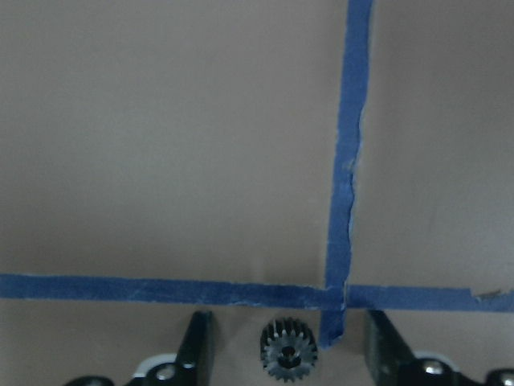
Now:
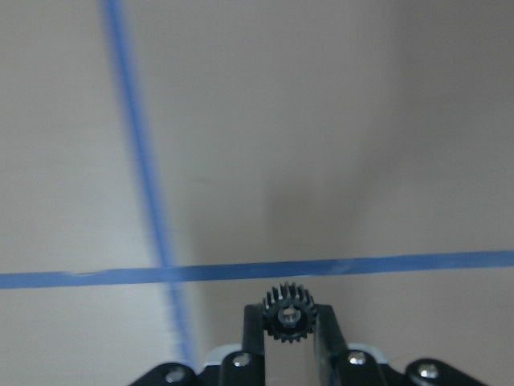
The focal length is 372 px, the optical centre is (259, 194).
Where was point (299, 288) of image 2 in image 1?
moved
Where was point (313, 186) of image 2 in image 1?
out of view
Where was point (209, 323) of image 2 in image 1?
out of view
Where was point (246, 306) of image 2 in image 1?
moved
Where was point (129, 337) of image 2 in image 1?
out of view
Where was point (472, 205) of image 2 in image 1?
[99, 213]
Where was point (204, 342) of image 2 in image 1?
out of view
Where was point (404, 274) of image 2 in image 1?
[4, 307]
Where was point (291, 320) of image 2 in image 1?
on the gripper
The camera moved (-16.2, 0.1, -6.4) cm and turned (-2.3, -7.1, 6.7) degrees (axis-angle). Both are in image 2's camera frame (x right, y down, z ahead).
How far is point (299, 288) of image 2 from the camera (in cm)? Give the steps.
In image 1: it moved, so can't triangulate
Depth by eye: about 14.9 cm
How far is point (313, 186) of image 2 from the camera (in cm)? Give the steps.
In image 1: out of view, so can't triangulate
Depth by eye: about 21.5 cm
